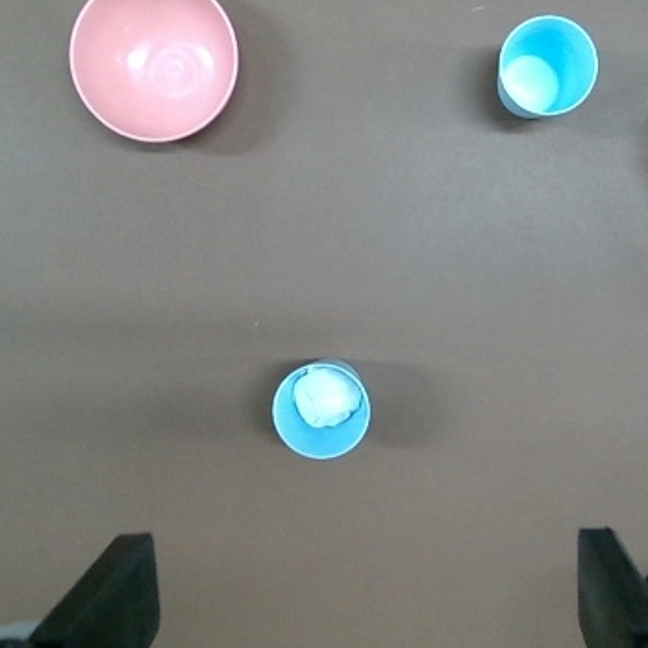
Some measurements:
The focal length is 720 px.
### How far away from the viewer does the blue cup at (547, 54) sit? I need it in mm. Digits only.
619

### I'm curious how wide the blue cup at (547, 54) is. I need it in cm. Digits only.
8.4

